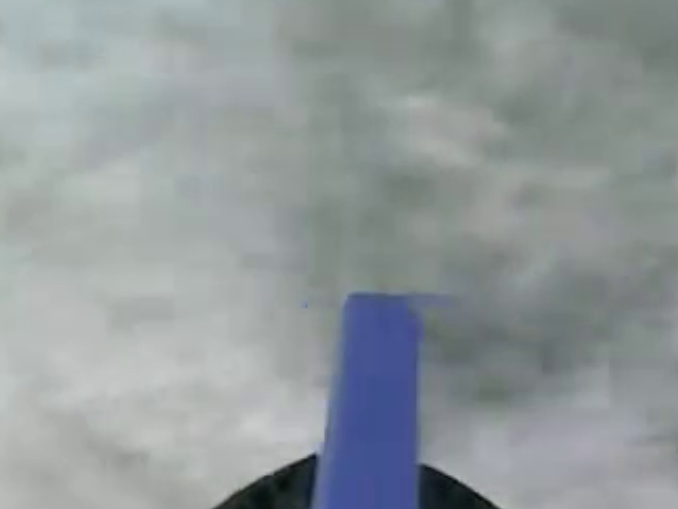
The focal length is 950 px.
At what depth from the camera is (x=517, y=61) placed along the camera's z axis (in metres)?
0.104

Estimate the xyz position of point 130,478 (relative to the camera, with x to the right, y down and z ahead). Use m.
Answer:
(-0.029, 0.031, 0.134)

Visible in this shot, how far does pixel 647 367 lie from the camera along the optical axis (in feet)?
0.395

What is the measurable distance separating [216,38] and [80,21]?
14 millimetres

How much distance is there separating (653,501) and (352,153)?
6.6 centimetres

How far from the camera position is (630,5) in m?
0.100

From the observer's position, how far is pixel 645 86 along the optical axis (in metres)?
0.104

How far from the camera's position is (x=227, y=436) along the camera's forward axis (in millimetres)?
130

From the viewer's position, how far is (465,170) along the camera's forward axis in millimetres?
111

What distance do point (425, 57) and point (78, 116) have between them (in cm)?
3.9

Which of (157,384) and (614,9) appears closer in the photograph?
(614,9)

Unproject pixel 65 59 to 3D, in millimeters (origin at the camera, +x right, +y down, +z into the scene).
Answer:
(-30, -21, 108)

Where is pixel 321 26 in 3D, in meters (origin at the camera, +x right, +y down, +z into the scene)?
(-0.002, -0.024, 0.104)

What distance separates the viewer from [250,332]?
0.400 ft

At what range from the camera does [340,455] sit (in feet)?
0.337

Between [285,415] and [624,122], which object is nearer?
[624,122]

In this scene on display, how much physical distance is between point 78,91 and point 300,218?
1.11 inches

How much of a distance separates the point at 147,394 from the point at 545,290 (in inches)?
2.12

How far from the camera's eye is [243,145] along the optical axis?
111mm

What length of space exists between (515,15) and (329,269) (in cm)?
3.7
